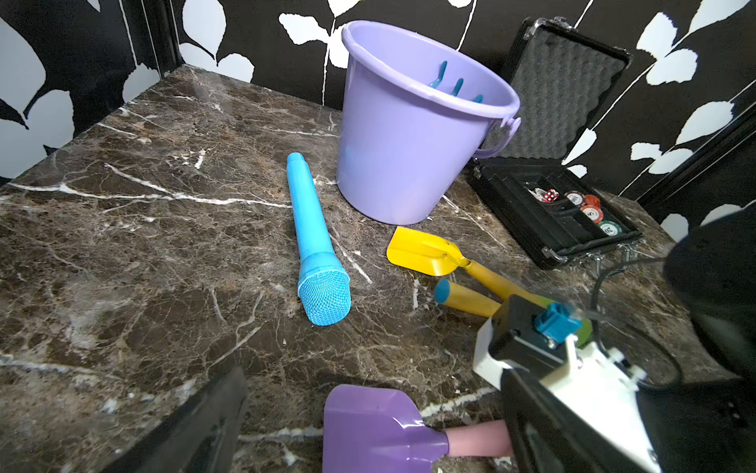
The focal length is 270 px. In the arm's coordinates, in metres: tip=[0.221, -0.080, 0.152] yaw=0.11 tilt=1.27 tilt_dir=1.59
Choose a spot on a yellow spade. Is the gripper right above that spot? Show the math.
Yellow spade: pixel (421, 251)
Going straight down, the gripper lands at: (314, 448)
Error right in the picture ≈ 0.099 m
Error up in the picture ≈ 0.179 m
Picture right, in the arm's axes = (cos(yaw), sin(yaw)) = (cos(0.11), sin(0.11)) = (0.994, 0.110)
Picture up, in the arm's axes = (-sin(yaw), cos(yaw)) = (-0.110, 0.994)
Move = error right × picture right + error up × picture up = 0.099 × (0.994, 0.110) + 0.179 × (-0.110, 0.994) = (0.079, 0.189) m
Goal = tip + move = (0.221, -0.080) + (0.079, 0.189) = (0.300, 0.109) m
Length of the move = √(0.079² + 0.189²) = 0.205 m
Lined up (within 0.02 m)? 0.205 ≥ 0.02, so no
